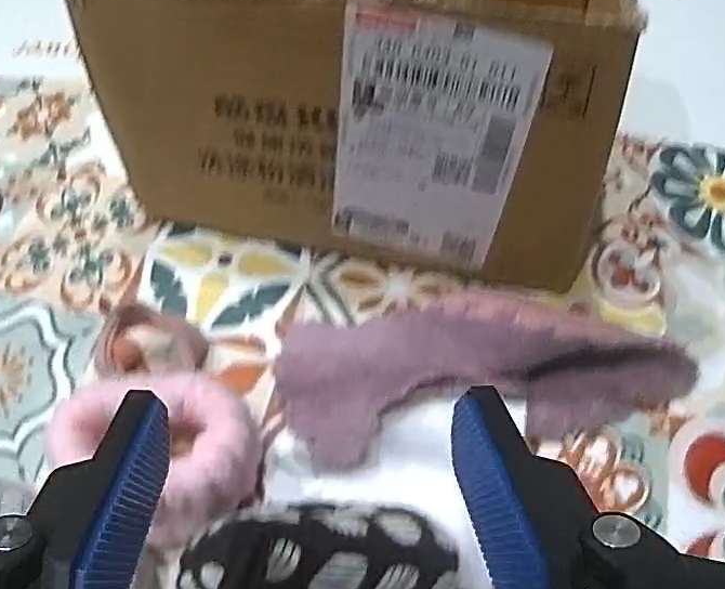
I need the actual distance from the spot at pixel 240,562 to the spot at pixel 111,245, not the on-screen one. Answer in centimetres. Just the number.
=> 22.2
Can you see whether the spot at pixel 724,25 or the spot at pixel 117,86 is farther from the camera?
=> spot at pixel 724,25
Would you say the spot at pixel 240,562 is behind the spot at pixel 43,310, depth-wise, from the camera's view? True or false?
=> False.
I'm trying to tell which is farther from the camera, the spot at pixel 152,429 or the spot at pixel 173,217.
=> spot at pixel 173,217
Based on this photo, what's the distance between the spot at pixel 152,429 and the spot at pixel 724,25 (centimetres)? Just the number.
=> 54.7
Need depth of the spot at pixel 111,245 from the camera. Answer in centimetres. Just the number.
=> 34.7
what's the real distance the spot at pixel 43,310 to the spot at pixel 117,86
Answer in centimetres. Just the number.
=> 12.8
